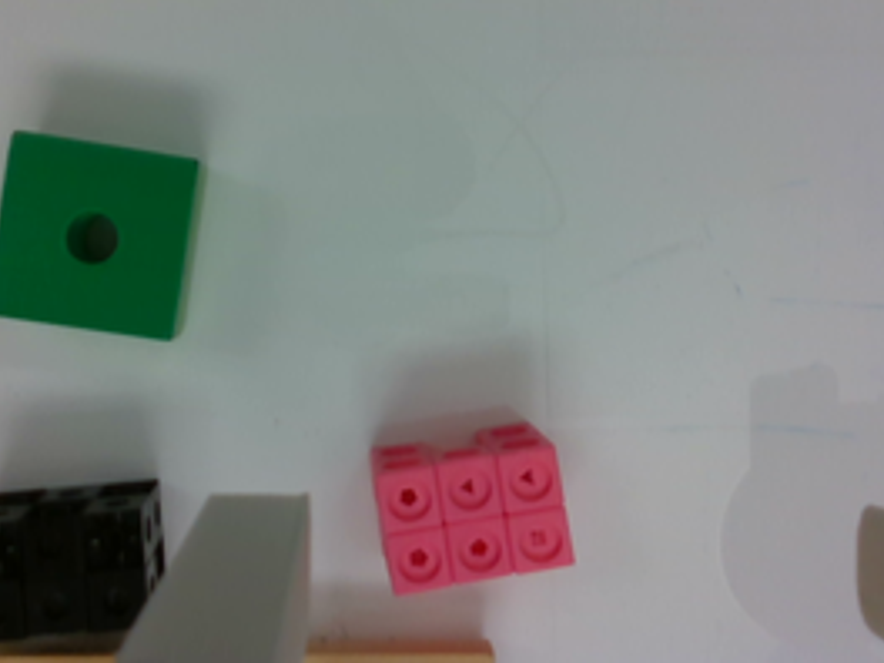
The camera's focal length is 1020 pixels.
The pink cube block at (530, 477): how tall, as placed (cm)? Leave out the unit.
3.6
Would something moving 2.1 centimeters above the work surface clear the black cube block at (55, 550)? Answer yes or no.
no
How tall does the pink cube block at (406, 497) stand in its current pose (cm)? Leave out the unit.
3.6
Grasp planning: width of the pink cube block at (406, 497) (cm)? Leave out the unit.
1.9
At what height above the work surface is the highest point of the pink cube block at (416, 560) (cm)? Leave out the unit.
3.6
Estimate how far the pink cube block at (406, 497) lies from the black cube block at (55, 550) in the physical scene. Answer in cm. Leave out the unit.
11.0
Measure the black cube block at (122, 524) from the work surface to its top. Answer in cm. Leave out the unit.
3.3
